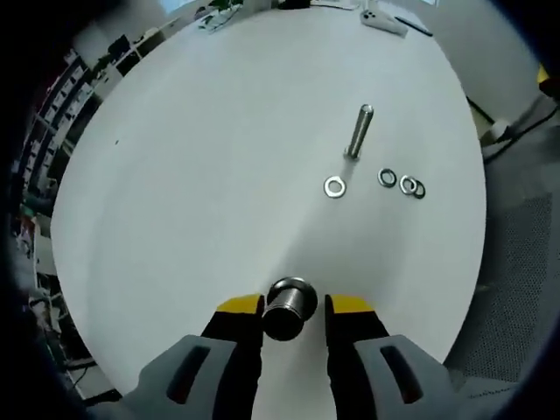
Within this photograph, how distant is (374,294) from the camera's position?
0.436ft

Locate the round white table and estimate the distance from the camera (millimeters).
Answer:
(201, 175), 172 millimeters

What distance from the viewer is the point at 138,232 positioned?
0.539 ft

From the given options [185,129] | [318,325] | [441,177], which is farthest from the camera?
[185,129]

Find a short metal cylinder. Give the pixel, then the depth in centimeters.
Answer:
[290,305], 7.7 centimeters

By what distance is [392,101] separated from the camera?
0.18 m

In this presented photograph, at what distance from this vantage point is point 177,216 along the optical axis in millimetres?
164

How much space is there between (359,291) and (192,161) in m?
0.21

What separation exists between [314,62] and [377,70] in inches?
3.88

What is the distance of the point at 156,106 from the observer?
224mm

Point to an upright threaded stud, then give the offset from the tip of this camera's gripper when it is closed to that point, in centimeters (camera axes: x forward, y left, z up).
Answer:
[359, 131], offset (-0.3, -5.2, 11.1)

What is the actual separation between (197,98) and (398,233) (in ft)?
1.01

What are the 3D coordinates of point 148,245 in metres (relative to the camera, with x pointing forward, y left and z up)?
(0.159, 0.160, -0.035)

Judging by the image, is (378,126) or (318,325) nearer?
(318,325)

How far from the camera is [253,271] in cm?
14.6

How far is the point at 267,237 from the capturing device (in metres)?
0.15

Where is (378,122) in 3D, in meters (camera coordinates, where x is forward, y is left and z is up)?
(0.172, -0.096, 0.102)

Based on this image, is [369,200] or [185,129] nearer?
[369,200]

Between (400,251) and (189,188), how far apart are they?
211 millimetres

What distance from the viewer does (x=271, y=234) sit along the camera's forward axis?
0.15 m
